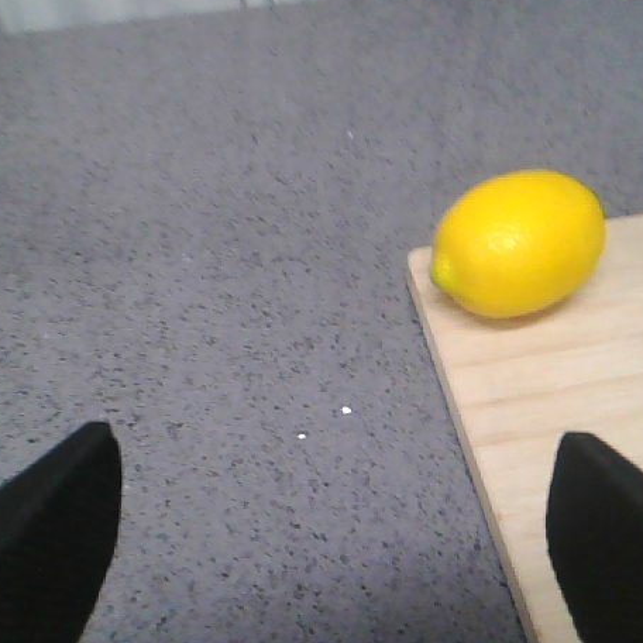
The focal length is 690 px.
[request] Looking at this photo directly, which side of the picture is the lemon on, left or right?
[reply] Right.
[request] If the lemon gets towed away from the middle of the image, which side goes first, left or right?
[reply] Right.
